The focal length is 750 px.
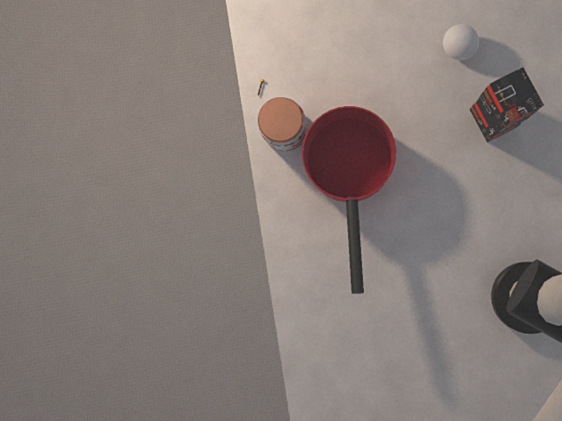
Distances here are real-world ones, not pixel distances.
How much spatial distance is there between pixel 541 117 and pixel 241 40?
598mm

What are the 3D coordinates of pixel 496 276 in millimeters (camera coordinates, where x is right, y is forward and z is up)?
(404, 1391, -125)

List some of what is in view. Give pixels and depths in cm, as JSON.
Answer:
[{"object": "pot", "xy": [350, 167], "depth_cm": 142.7}, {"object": "box", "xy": [506, 104], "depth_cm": 120.2}, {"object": "ball", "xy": [460, 42], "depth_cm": 136.1}, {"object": "jar", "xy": [282, 124], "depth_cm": 134.5}]

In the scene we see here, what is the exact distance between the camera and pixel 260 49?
1.463 meters

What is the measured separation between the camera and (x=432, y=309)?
1.399 m

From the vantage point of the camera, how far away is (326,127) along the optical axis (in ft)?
4.713

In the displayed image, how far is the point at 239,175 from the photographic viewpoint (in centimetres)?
221.8

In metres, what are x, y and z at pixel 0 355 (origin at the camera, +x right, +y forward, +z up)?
(-0.830, 2.252, -0.429)

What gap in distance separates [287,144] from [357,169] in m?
0.151

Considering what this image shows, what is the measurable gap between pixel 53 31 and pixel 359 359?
1484 mm

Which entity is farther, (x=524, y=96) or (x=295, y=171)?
(x=295, y=171)

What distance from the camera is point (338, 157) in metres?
1.430

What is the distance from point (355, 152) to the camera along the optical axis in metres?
1.428

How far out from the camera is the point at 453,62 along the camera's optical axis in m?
1.425

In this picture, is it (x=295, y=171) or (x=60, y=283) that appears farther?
(x=60, y=283)

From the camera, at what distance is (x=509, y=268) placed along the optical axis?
135.8 centimetres

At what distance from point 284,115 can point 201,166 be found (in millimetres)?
919
